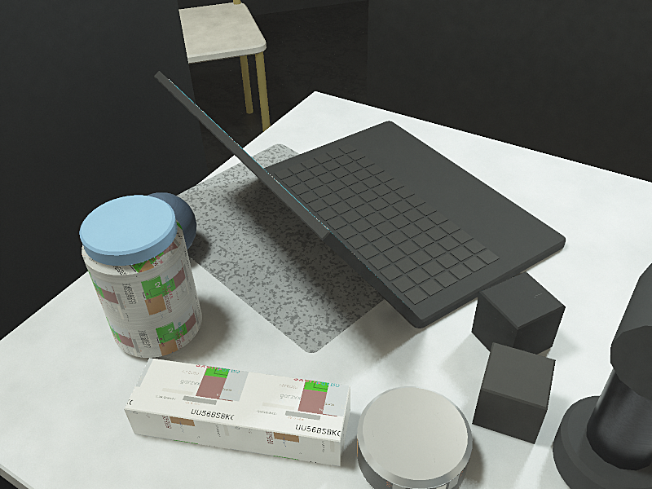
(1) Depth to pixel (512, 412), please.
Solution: Estimated at 47.0 centimeters.
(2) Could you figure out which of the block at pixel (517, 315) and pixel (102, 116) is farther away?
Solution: Looks like pixel (102, 116).
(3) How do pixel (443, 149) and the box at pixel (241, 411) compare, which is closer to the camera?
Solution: The box at pixel (241, 411) is closer.
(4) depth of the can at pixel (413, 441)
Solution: Looks like 45.1 centimeters.
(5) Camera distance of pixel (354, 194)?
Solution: I'd estimate 71.3 centimeters.
